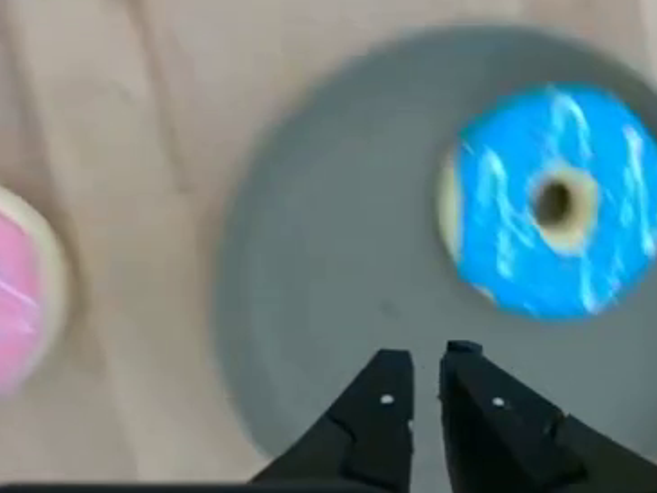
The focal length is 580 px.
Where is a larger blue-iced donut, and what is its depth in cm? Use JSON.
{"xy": [557, 218], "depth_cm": 22.3}
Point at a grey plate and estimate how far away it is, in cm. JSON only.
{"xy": [337, 285], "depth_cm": 23.4}
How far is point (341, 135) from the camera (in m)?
0.226
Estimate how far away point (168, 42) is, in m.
0.219
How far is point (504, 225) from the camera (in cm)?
21.9
